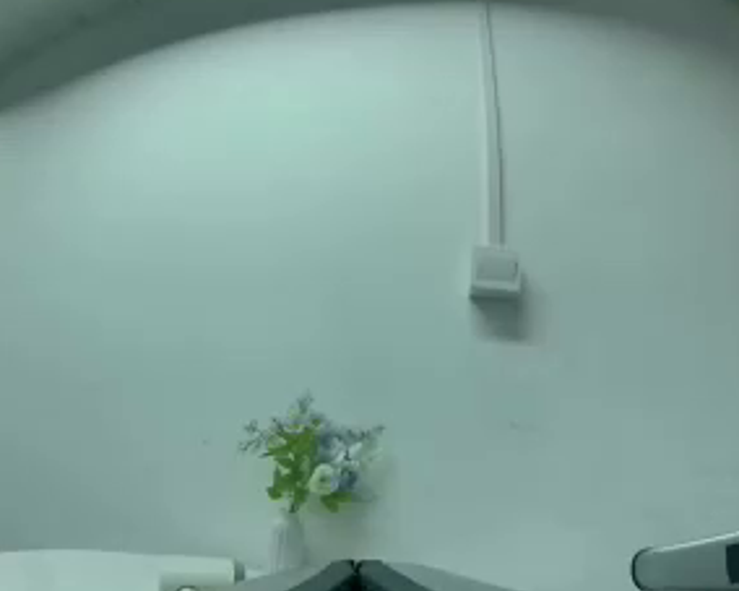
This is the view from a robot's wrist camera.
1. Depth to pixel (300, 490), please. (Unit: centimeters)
52.8 cm.
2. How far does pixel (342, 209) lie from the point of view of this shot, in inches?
33.6 in.
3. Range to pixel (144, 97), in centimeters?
116.7 cm.
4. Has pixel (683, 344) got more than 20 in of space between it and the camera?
Yes.
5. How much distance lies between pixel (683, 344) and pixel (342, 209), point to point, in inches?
29.1 in.
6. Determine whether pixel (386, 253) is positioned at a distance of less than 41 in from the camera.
Yes.
